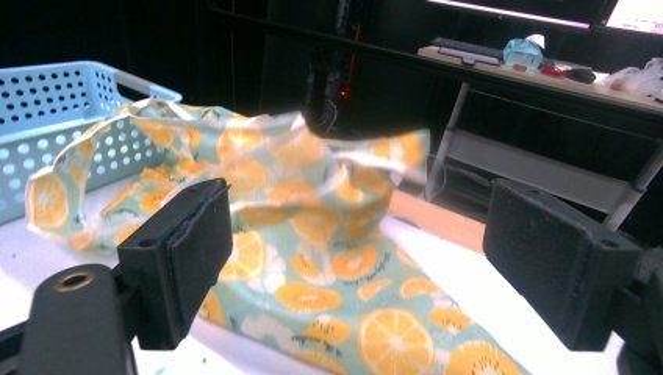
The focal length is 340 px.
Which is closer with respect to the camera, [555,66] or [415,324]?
[415,324]

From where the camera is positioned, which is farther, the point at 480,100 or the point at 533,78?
the point at 480,100

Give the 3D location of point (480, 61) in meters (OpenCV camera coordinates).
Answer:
(0.487, -0.409, 1.100)

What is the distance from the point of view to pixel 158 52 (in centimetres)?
138.3

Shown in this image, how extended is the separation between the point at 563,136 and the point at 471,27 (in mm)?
617

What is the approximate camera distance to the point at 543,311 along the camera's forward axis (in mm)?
78

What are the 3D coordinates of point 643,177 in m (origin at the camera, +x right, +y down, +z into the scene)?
(1.191, -0.038, 1.286)

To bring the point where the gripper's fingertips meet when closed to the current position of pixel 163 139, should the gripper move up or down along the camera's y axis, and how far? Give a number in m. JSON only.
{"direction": "up", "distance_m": 0.055}

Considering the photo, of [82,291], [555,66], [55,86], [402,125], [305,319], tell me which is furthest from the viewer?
[402,125]

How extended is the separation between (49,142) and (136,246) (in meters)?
0.34

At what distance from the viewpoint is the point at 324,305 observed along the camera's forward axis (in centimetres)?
23.3

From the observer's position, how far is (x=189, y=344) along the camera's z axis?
0.794 feet

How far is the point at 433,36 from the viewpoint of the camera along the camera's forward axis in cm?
162.8

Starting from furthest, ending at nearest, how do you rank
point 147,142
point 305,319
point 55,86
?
1. point 55,86
2. point 147,142
3. point 305,319

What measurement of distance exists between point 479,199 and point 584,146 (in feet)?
1.79

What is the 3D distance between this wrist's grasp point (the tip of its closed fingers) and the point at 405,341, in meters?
0.14

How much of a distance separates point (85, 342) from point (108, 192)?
1.285ft

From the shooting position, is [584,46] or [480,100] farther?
[480,100]

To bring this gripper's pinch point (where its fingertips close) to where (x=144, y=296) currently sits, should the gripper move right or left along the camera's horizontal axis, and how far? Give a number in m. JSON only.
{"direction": "left", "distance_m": 0.045}

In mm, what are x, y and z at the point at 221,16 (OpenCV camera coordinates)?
(-428, -669, 1321)

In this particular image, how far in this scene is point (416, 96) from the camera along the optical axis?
5.629ft

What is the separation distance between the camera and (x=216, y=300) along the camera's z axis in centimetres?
23.9

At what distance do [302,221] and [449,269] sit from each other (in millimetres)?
157

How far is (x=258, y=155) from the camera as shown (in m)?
0.28

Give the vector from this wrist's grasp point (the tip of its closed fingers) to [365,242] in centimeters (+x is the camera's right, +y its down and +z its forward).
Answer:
(2.2, 4.4, 19.6)

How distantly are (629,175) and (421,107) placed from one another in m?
0.91

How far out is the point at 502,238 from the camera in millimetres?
92
